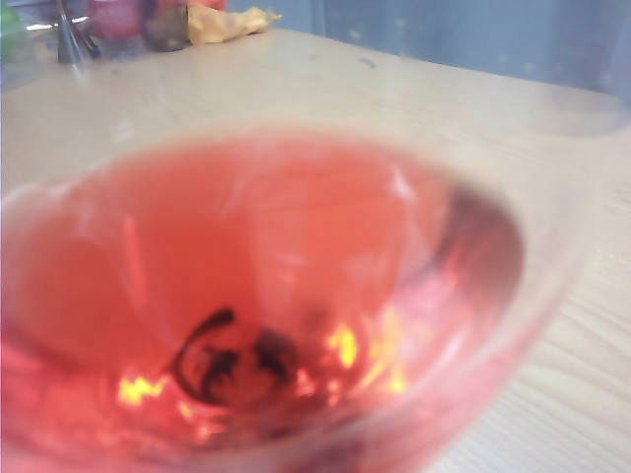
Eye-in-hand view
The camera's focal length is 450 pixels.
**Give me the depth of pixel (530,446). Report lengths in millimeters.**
172mm

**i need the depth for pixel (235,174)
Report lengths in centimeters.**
36.7cm

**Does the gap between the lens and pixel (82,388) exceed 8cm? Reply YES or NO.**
YES

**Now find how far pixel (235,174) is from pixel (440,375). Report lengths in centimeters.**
23.8cm

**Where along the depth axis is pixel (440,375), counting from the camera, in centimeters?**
19.6cm

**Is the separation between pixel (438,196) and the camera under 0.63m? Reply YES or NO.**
YES

